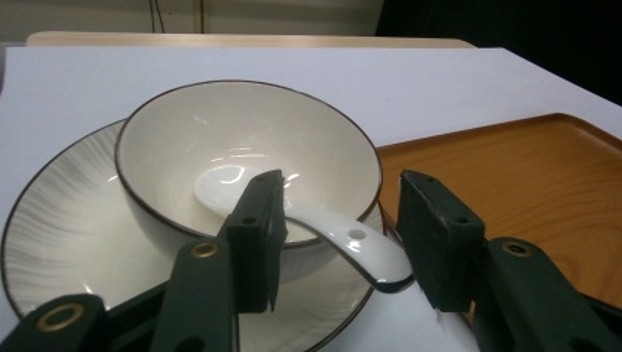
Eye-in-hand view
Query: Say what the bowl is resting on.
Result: The bowl is resting on a plate.
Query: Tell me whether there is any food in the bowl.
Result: No, there is no food in the bowl.
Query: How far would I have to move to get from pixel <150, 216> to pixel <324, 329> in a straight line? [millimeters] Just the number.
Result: 82
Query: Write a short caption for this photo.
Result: Robot gripper over stacked tableware
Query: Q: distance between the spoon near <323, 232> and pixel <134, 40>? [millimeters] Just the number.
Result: 428
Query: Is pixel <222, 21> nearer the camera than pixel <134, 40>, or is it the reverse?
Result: pixel <134, 40>
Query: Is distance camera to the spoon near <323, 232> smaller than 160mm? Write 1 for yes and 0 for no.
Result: 1
